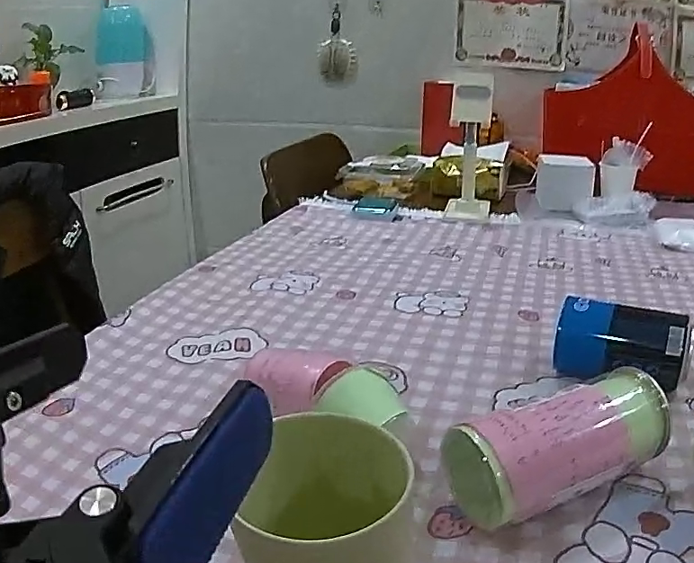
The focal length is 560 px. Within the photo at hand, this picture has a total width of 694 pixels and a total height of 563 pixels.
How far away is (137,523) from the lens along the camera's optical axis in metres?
0.078

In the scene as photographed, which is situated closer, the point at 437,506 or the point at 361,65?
the point at 437,506

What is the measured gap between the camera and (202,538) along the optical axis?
0.091 metres

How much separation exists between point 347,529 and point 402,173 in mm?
863

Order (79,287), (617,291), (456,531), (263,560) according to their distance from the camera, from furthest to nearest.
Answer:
(79,287), (617,291), (456,531), (263,560)

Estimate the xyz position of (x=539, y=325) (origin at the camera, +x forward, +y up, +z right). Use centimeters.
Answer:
(54.3, -4.6, 19.4)

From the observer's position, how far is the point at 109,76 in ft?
4.942

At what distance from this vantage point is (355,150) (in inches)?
58.92

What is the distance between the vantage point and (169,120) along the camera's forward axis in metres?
1.610

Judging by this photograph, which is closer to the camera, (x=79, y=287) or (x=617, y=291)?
(x=617, y=291)

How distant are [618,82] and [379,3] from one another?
0.667 meters

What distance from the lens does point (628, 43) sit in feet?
3.703

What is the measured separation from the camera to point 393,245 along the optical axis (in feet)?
2.563

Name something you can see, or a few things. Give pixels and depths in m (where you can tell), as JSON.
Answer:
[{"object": "pale green cup", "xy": [326, 529]}, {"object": "blue can", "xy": [619, 342], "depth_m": 0.403}, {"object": "pink-and-green tumbler", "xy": [557, 444], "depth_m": 0.284}, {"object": "pink cup", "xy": [289, 375], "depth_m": 0.379}]

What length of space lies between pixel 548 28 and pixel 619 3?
192mm

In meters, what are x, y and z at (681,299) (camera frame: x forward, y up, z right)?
(0.570, -0.028, 0.389)

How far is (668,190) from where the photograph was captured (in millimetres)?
1040

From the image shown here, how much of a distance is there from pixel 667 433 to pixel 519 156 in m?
0.975
